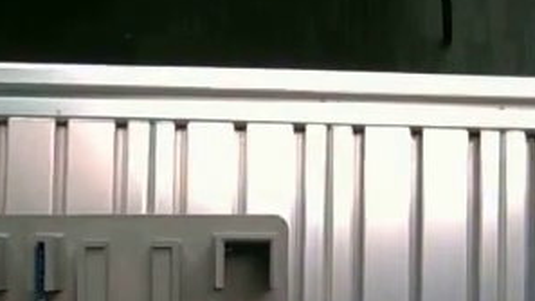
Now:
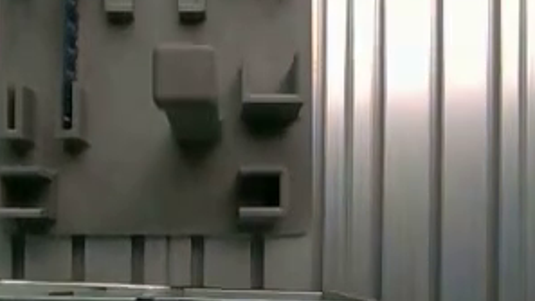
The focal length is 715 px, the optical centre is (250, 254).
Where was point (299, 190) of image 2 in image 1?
out of view
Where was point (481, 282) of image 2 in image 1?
out of view
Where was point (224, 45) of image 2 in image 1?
out of view
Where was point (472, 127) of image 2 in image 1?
out of view
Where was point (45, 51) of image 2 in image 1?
out of view
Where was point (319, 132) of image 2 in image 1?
out of view
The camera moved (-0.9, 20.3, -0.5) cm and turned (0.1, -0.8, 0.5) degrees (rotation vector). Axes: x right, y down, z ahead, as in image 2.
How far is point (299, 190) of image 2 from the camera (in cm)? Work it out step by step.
Match in image 1: out of view, so can't triangulate
Depth ≈ 46.8 cm
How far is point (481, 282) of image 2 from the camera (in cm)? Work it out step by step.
Match in image 1: out of view, so can't triangulate
Depth ≈ 47.4 cm
